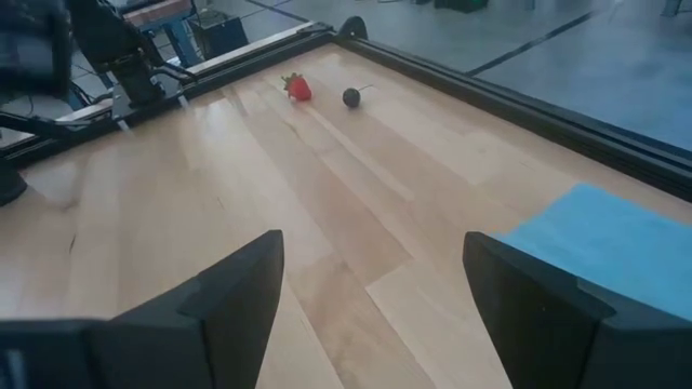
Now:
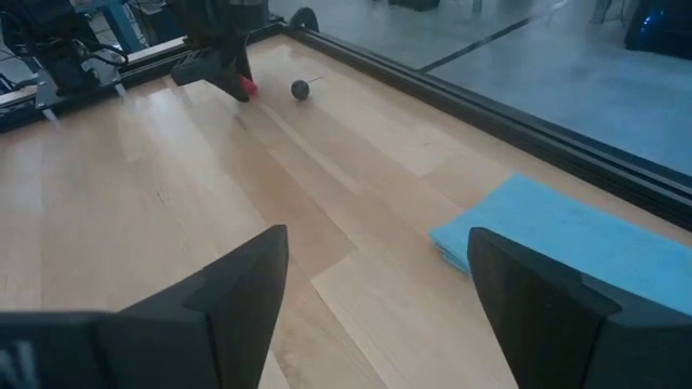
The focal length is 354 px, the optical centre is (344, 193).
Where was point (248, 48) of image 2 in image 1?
[298, 58]
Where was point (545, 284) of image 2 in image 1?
on the gripper
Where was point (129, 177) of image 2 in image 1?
[192, 183]
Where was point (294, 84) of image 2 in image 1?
[345, 93]
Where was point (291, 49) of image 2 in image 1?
[341, 57]
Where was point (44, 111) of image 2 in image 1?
[119, 122]
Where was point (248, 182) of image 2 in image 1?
[302, 188]
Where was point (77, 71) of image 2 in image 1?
[147, 85]
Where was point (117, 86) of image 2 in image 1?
[180, 98]
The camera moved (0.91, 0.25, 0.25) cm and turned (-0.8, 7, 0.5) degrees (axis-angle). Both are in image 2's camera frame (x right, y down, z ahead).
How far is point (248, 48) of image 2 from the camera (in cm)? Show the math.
In image 1: (298, 58)
Lens distortion: small
Corrected for the turn = (298, 58) rotated by (0.8, -7, -0.5) degrees = (251, 50)
Disparity in x = 251 - 248 = 3 px, too small to triangulate
Depth by eye ~ 66.0 cm
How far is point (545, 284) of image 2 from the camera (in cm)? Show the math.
In image 1: it moves with the camera, so can't triangulate
Depth by eye ~ 7.3 cm
